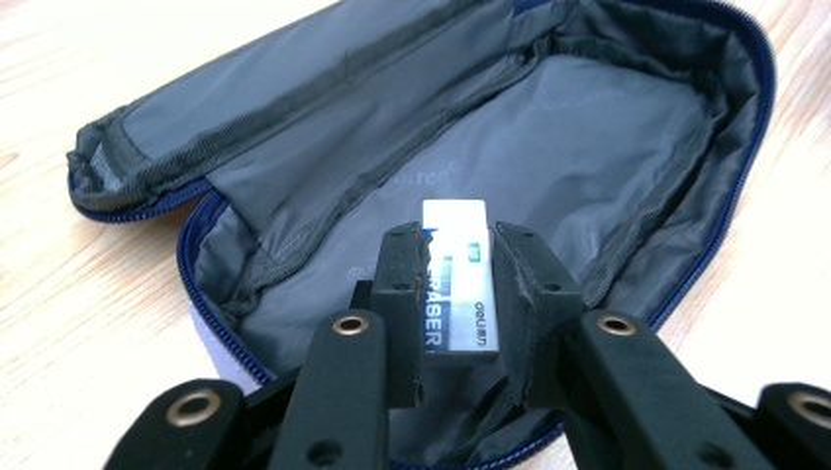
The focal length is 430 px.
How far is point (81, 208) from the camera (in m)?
0.136
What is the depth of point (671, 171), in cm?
15.6
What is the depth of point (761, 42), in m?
0.148
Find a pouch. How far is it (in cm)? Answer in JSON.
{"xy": [567, 110], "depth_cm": 19.1}
